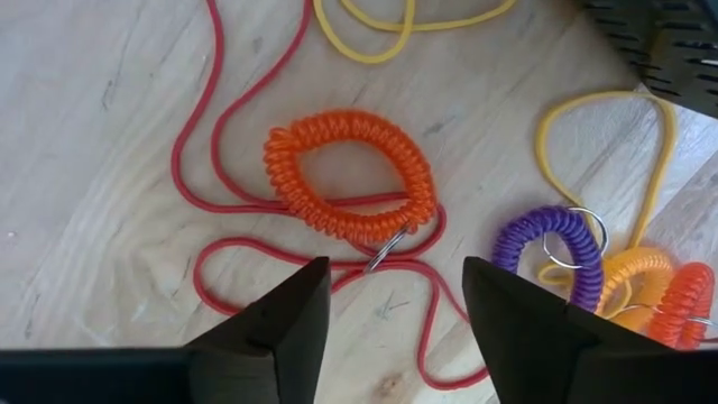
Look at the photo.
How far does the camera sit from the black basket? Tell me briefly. Depth: 93 millimeters.
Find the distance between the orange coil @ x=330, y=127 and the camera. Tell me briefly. Looks like 110 millimeters.
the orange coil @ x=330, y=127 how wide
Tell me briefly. 47 millimeters, roughly.
